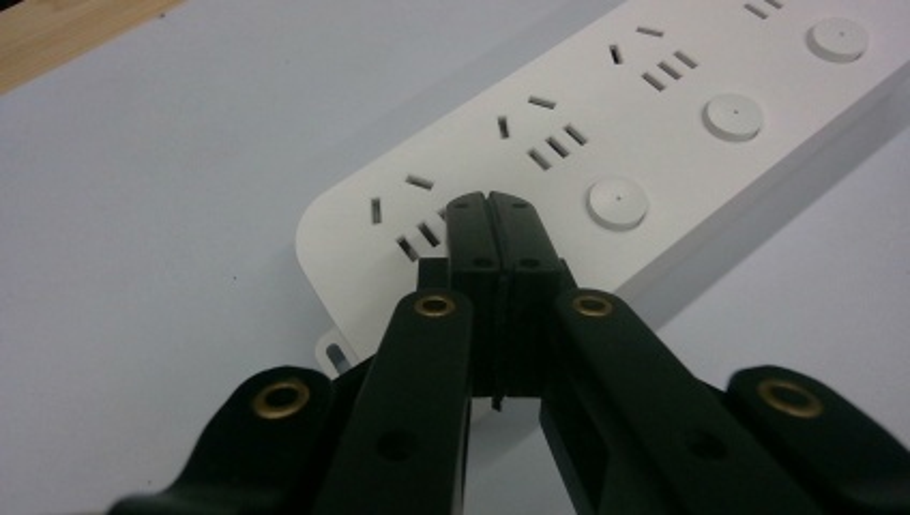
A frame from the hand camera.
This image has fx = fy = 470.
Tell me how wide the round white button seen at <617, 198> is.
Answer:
~0.6 inches
